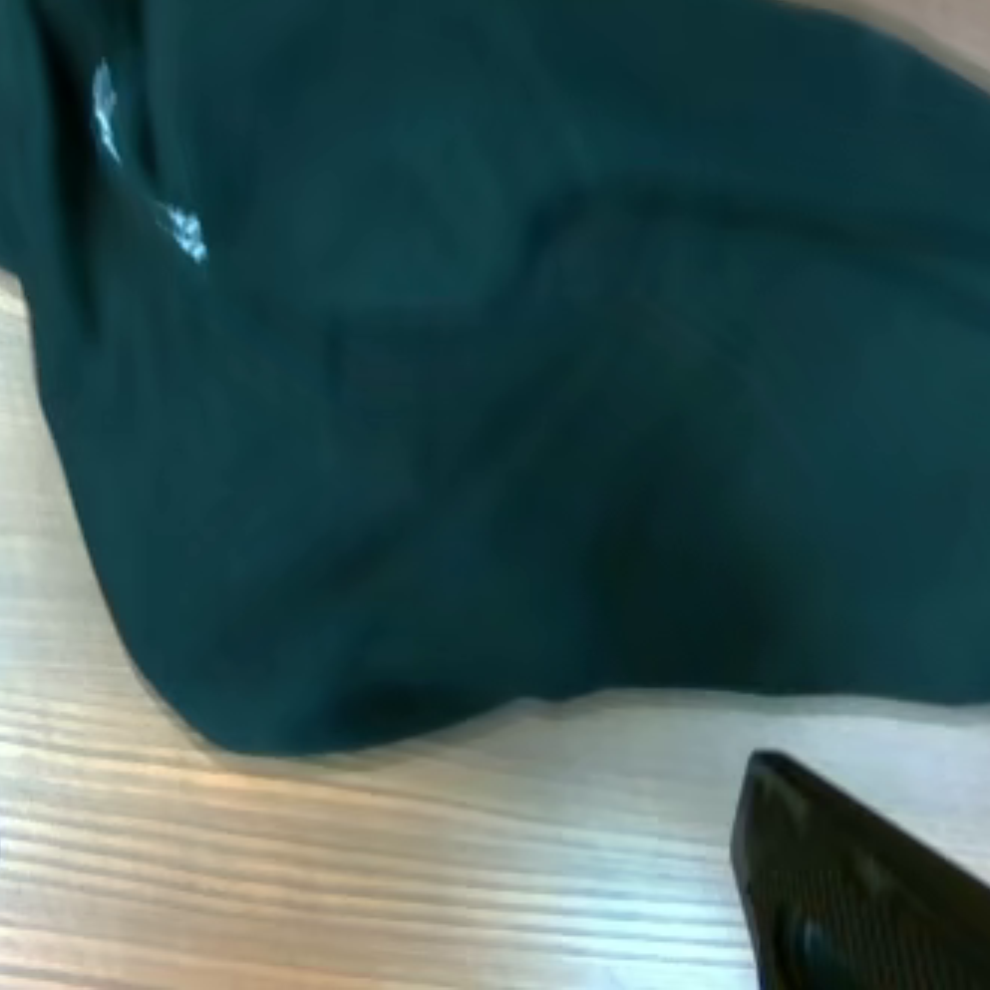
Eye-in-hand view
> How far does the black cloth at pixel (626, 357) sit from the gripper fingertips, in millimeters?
276 mm.
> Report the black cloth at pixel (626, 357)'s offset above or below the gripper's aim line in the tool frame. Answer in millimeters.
Down by 49 mm.
